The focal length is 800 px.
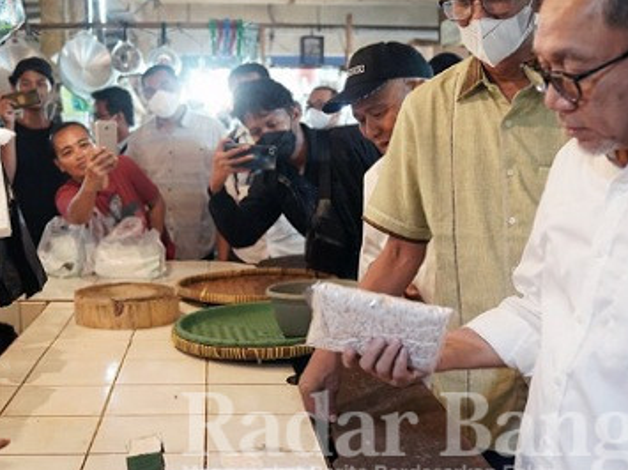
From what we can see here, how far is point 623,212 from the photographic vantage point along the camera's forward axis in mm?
1573

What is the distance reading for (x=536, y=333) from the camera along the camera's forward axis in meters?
1.85

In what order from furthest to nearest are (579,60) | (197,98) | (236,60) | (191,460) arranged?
(197,98)
(236,60)
(191,460)
(579,60)

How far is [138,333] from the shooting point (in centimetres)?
287

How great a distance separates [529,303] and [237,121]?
8.04 ft

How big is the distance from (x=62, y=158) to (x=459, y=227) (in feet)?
7.91

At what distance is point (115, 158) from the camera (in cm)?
385

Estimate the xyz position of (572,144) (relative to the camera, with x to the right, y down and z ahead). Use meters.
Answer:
(0.58, -0.20, 1.84)

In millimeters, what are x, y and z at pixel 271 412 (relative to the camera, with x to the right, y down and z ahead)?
(-112, 464, 2094)

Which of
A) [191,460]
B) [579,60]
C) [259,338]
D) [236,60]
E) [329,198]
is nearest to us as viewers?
[579,60]

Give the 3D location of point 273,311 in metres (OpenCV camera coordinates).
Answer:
(-0.14, 0.25, 2.64)

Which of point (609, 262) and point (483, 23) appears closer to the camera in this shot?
point (609, 262)

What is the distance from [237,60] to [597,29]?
8.10 meters

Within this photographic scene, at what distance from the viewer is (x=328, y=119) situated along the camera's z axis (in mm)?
7776

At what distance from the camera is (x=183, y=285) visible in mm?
3294

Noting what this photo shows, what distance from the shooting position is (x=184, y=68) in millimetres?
11757

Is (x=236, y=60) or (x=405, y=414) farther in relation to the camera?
(x=236, y=60)

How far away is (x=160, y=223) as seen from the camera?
4431 mm

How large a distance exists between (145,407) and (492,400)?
932 millimetres

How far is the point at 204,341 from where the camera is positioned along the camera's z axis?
2507 millimetres

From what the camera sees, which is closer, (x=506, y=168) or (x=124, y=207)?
(x=506, y=168)

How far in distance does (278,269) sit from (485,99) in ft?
4.84

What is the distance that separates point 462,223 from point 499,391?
1.50 ft
